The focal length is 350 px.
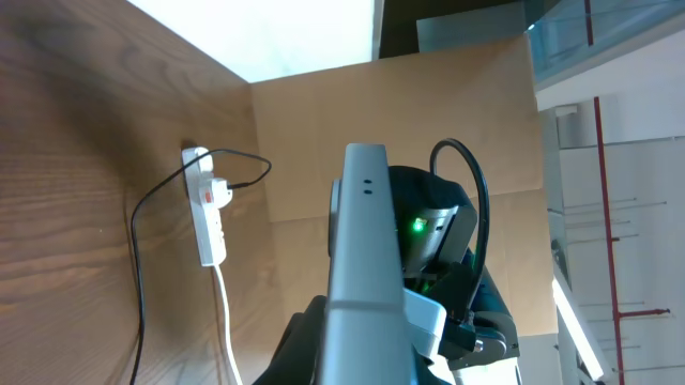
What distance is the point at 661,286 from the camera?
114.99 inches

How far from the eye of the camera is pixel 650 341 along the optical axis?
2950 mm

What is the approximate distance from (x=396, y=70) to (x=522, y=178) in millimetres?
452

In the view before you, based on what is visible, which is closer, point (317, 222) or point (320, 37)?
point (320, 37)

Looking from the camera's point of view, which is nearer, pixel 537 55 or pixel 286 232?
pixel 286 232

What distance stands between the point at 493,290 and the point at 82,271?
0.399m

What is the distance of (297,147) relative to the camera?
100.7cm

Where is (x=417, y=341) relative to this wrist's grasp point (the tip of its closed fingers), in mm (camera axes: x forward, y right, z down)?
(42, 30, 25)

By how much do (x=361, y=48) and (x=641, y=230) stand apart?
128.69 inches

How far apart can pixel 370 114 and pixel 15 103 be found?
2.519ft

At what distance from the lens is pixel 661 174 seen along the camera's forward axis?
284.9 centimetres

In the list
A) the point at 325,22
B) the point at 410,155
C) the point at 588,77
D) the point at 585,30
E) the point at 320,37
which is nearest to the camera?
the point at 325,22

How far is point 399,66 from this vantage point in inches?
37.50

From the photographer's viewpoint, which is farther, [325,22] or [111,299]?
[325,22]

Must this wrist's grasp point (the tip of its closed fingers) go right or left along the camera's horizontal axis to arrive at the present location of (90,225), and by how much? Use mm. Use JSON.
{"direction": "left", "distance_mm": 278}

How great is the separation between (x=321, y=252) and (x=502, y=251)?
516mm

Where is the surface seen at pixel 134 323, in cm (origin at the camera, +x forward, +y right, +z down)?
(42.4, -26.0, 16.0)

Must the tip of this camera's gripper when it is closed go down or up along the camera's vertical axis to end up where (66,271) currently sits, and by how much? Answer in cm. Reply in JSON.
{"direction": "down", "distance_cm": 4.3}

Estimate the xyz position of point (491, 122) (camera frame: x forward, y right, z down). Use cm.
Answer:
(93.4, 39.3, -19.1)

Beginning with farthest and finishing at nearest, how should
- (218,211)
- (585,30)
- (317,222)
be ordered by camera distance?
(585,30), (317,222), (218,211)

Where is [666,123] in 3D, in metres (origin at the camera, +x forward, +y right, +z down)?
(2.755, 2.565, -0.558)

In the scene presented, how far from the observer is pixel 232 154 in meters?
0.814

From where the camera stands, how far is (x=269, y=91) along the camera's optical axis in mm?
1000

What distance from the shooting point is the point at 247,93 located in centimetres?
97.5

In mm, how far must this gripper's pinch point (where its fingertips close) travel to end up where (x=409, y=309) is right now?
55

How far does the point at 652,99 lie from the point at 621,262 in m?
1.360

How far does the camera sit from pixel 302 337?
2.72 inches
